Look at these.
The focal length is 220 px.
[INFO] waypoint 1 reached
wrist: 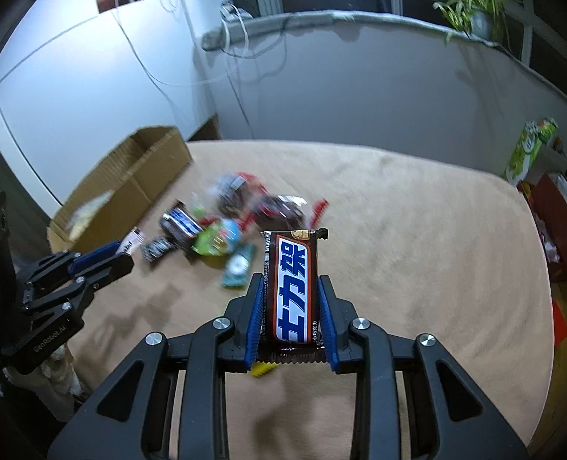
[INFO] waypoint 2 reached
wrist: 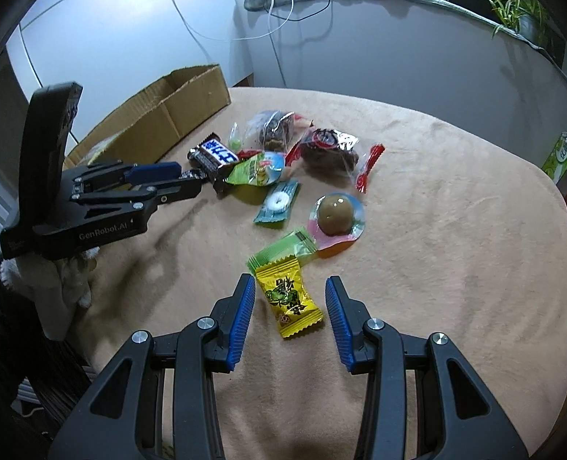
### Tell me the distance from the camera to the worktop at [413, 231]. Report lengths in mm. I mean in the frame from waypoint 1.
197 mm

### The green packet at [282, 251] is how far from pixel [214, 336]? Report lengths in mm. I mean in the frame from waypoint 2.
83 mm

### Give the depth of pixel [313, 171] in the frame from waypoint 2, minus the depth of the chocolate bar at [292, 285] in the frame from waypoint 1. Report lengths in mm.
83 mm

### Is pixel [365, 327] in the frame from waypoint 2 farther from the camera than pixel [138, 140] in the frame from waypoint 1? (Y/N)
N

